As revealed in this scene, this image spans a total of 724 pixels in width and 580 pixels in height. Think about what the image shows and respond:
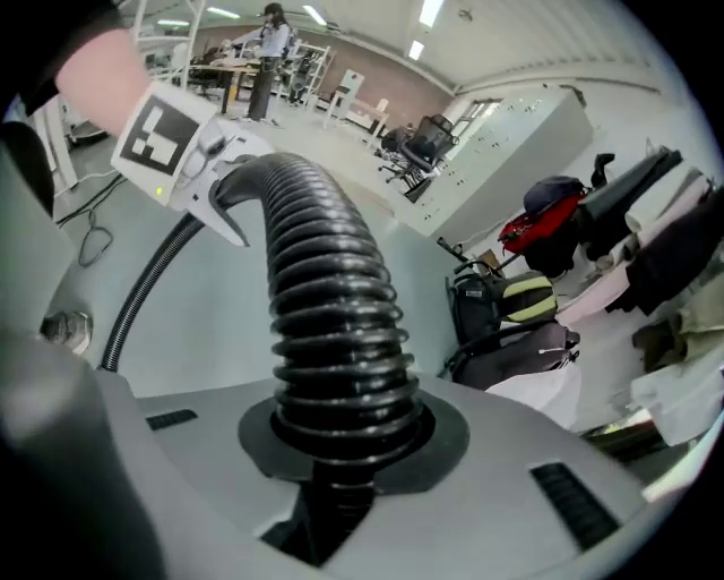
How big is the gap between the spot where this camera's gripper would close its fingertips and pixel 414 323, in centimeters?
54.7

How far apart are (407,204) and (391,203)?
0.352 m

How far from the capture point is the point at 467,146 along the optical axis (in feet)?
4.260

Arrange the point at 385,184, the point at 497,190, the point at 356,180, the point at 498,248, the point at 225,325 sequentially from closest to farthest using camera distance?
the point at 225,325 → the point at 497,190 → the point at 498,248 → the point at 356,180 → the point at 385,184

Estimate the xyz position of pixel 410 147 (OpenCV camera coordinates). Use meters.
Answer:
(0.744, -1.953, 2.048)

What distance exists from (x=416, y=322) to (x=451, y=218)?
3.652 feet

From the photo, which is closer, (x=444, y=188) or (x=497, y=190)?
(x=497, y=190)

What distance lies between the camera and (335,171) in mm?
1699

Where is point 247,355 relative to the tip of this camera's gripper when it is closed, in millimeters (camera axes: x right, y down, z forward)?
(-236, 103, 216)

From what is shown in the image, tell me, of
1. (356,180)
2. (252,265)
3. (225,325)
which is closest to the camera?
(225,325)

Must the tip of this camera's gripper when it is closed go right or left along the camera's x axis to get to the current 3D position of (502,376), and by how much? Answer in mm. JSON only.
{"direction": "right", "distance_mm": 413}

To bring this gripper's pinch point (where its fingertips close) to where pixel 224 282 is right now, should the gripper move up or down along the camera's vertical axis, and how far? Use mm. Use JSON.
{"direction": "up", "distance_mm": 55}

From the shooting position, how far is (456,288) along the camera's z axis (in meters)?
0.739

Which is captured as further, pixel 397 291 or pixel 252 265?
pixel 397 291

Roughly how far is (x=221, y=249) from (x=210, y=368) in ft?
1.026

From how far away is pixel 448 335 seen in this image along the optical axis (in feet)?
2.146

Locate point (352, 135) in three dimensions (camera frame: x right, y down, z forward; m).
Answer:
(-0.133, -3.303, 3.142)

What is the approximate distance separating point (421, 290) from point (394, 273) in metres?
0.149

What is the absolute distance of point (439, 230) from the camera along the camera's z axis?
1.388m

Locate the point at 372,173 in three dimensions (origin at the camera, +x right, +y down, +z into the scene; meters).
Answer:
(0.198, -1.510, 2.137)

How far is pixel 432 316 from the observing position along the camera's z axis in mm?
669

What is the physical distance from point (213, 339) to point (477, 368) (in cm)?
74.5

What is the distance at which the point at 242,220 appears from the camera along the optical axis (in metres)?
0.483

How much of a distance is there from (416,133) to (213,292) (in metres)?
3.006

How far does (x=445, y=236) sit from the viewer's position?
1.413 meters

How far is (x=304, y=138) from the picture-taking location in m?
1.977

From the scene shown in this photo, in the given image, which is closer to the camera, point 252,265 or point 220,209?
point 220,209
